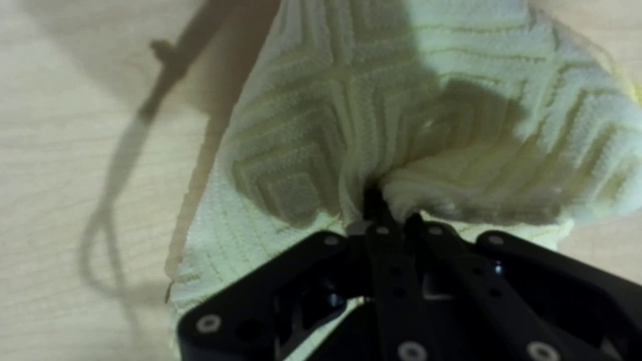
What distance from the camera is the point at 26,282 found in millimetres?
199

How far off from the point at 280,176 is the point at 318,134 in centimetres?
2.5

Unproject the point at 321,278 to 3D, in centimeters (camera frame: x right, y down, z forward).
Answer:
(0.0, 3.0, 11.3)

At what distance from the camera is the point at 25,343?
208mm

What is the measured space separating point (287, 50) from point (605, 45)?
0.152 metres

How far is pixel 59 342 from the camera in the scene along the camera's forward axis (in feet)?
0.686

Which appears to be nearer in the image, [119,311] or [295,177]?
[295,177]

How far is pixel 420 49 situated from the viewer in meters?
0.149

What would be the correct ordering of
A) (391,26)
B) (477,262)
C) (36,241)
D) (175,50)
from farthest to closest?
(36,241)
(175,50)
(391,26)
(477,262)

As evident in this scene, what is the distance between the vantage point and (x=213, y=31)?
6.66 inches

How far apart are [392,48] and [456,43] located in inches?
1.02

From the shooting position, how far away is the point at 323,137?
6.20 inches

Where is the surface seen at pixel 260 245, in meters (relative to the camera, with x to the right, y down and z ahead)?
(-0.030, 0.031, 0.176)

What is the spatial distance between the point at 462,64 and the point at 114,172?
0.171 metres

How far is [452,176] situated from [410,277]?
6.9 centimetres

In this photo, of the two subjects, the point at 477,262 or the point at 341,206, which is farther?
the point at 341,206

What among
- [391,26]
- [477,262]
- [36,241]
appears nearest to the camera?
[477,262]

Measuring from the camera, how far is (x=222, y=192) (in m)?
0.168

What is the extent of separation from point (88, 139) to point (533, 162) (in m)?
0.204

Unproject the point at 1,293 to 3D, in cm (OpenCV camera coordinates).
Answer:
(-17.4, 6.0, 20.0)

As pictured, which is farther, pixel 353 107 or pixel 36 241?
pixel 36 241

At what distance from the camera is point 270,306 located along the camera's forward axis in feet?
0.304

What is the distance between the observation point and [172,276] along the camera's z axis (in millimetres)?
201
